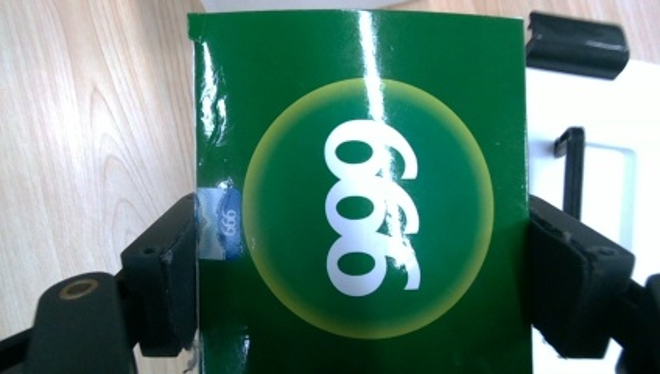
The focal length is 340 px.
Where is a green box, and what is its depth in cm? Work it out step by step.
Location: (360, 105)
Opposite edges: (198, 197), (526, 189)
Size in pixels = √((526 − 198)² + (197 − 189)²) = 328 px
True size ≈ 7.6 cm
Depth = focal length × true size / size in pixels = 340 × 7.6 / 328 = 7.9 cm
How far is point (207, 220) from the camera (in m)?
0.076
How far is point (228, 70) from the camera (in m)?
0.075
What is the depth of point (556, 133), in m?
0.219
